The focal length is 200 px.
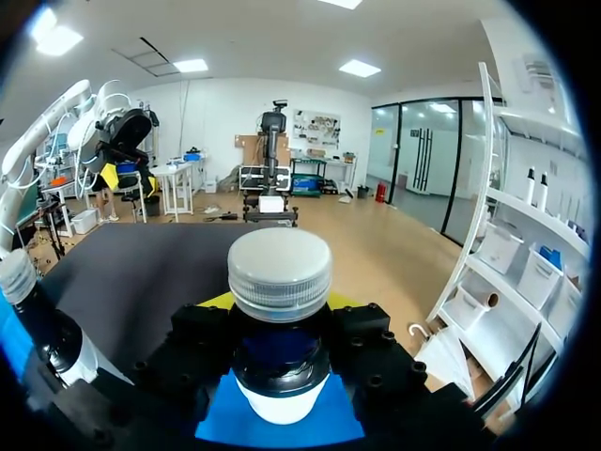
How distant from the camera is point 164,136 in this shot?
3424 millimetres

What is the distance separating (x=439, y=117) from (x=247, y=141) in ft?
12.299

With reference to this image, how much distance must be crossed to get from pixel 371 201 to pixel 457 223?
1.932m

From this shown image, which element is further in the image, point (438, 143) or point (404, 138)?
point (404, 138)

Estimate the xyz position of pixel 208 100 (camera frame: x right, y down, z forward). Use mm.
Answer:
(-1707, -2548, 3424)

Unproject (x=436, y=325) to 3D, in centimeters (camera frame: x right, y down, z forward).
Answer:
(100.7, 72.6, 93.5)

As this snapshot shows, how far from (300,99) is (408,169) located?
9.125 feet

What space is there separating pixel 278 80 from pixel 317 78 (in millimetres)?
866

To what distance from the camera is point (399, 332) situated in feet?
3.283

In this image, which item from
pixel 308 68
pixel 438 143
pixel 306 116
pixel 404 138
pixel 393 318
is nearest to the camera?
pixel 393 318

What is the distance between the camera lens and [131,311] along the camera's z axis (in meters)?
0.225

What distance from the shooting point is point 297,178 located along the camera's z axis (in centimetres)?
392.1

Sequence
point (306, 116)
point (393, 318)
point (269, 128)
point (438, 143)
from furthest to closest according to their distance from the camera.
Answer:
point (306, 116), point (438, 143), point (269, 128), point (393, 318)

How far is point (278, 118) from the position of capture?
2.211 metres

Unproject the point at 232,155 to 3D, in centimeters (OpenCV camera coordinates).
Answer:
(-120.3, -136.1, 394.6)

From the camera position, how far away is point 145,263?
1.143 feet

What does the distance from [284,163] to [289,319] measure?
140.17 inches

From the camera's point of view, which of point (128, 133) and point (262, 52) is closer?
point (128, 133)

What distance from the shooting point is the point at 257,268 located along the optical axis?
0.242ft

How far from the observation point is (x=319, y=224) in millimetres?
2641

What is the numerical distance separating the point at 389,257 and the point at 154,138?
4606 mm

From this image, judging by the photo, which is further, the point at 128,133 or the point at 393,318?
the point at 393,318

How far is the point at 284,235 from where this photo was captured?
95 millimetres
